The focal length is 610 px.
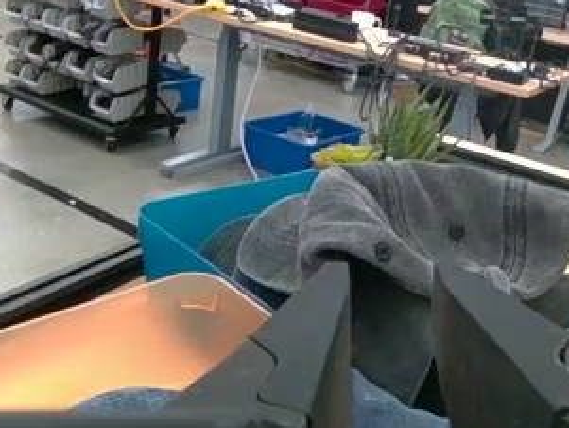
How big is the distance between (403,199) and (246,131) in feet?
9.694

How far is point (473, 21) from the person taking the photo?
9.059ft

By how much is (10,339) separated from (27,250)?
2144mm

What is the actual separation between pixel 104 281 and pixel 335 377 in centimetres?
39.5

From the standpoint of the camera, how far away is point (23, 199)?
8.787 feet

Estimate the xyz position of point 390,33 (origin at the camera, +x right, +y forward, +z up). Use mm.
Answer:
(455, 2557, 772)

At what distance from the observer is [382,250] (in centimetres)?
26.7

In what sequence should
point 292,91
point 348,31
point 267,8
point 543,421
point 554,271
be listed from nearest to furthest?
point 543,421 < point 554,271 < point 348,31 < point 267,8 < point 292,91

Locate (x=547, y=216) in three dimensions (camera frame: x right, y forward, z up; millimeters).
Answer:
(153, 345, -2)

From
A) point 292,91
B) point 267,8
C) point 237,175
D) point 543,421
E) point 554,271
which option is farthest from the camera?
point 292,91

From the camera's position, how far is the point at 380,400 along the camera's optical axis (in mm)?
209

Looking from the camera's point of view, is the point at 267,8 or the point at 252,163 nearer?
the point at 267,8

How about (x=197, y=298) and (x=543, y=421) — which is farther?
(x=197, y=298)

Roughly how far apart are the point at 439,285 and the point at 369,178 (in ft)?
0.850

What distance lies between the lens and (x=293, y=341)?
75mm

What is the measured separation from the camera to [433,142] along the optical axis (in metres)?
0.561

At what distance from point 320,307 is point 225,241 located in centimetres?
32.6

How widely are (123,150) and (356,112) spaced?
1.646 meters

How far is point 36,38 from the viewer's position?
3.540 metres

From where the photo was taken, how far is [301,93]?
4.461m

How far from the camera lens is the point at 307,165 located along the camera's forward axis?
3088 mm

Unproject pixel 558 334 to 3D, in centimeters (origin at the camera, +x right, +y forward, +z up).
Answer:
(3.4, 7.3, -1.5)

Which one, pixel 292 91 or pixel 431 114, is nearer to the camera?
pixel 431 114
